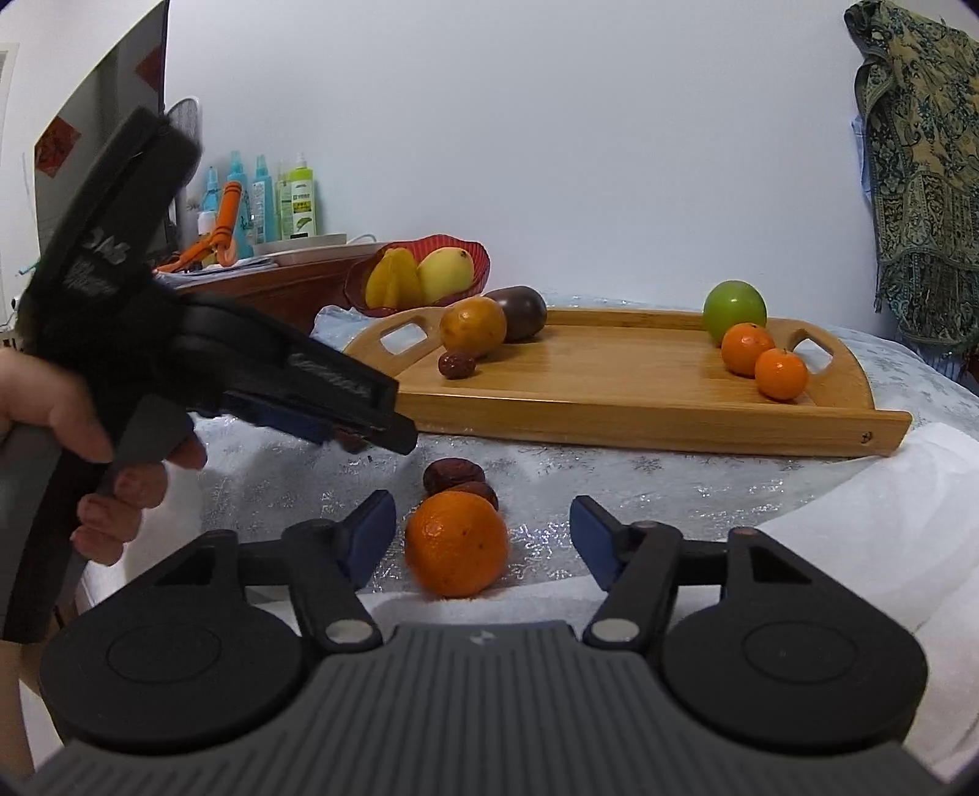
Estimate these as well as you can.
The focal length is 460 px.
For the tangerine @ (457, 542), the width is 3cm.
From the camera's viewpoint, the closer of the green round fruit @ (732, 302) and the tangerine @ (457, 542) is the tangerine.
The range from the camera to the tray @ (643, 379) is 30cm.
Measured point to point, the tangerine @ (457, 542) and the tray @ (643, 379) are 22cm apart.
